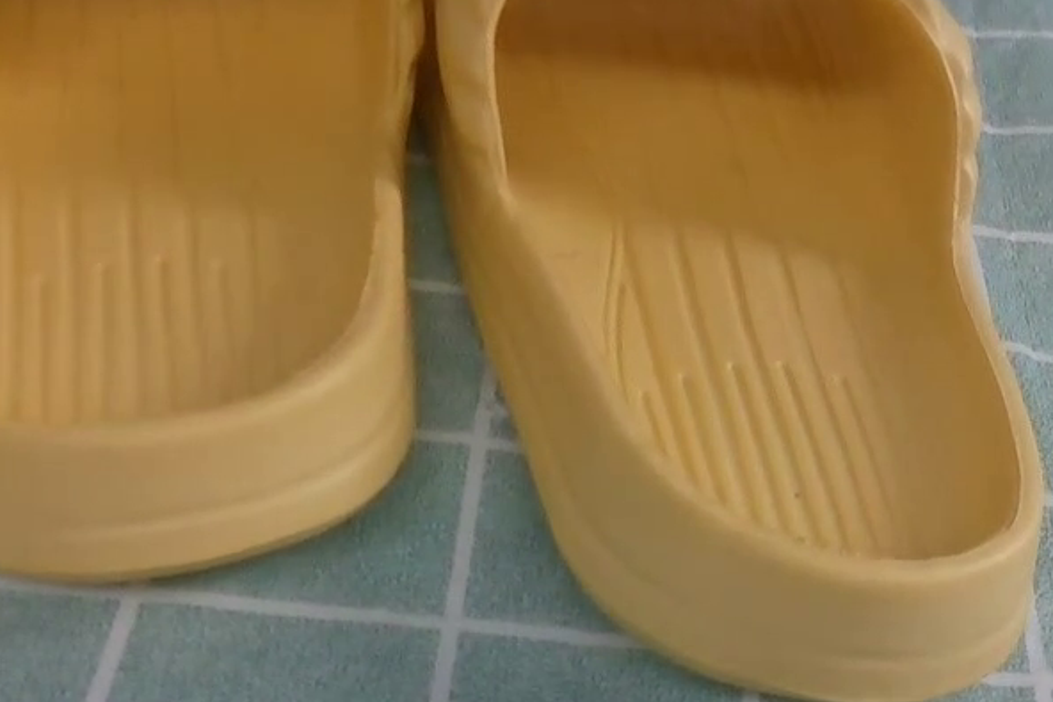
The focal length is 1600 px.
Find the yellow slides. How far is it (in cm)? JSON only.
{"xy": [730, 354], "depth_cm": 27.8}
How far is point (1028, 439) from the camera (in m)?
0.257
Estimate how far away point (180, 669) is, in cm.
23.2
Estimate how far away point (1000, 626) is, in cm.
24.0
